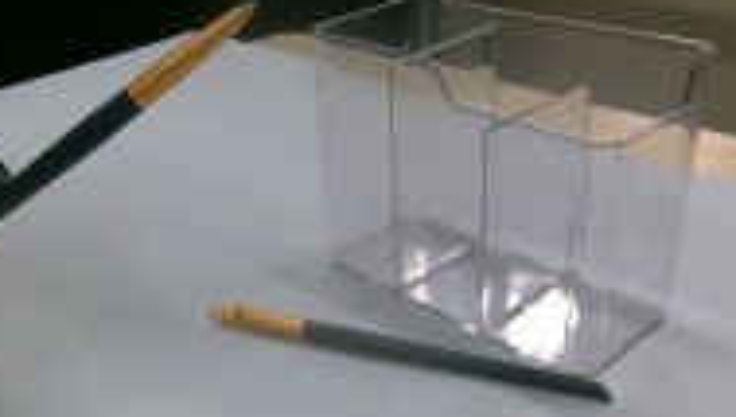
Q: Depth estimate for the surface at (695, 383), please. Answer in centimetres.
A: The distance between the lens and the surface at (695, 383) is 28.4 centimetres.
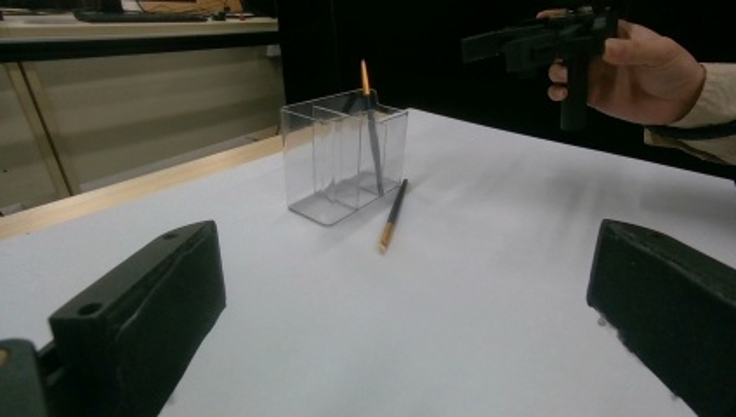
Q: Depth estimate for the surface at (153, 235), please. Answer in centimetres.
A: The distance between the lens and the surface at (153, 235) is 32.5 centimetres.
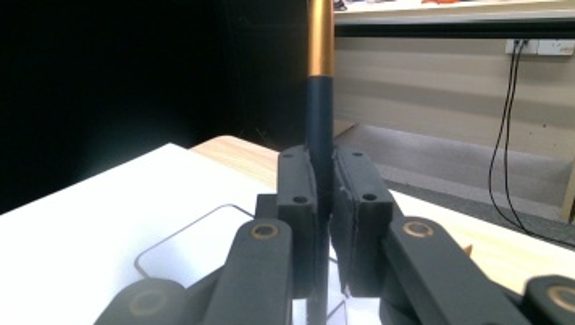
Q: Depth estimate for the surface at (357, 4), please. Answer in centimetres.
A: The distance between the lens and the surface at (357, 4) is 173.6 centimetres.
